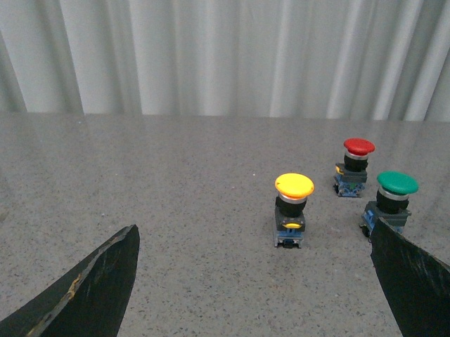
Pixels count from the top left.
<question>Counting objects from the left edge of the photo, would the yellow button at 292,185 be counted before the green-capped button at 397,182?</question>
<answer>Yes.</answer>
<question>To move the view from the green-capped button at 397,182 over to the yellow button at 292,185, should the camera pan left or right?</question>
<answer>Left.</answer>
